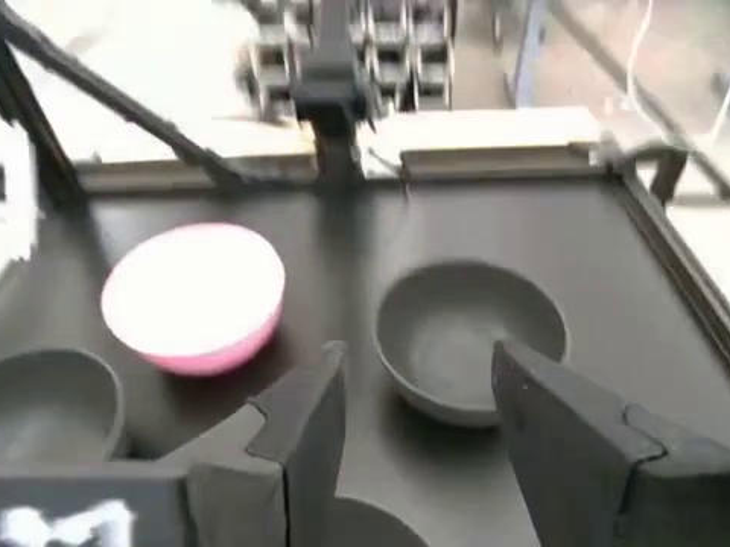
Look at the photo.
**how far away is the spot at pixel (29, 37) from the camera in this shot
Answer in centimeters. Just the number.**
52.4

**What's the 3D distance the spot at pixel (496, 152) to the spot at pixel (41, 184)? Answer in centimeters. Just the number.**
60.8

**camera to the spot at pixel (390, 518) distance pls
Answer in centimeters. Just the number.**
26.3

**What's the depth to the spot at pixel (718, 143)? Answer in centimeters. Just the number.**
238.8

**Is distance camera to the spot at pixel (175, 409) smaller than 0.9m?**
yes

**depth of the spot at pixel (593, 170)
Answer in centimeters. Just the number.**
64.5

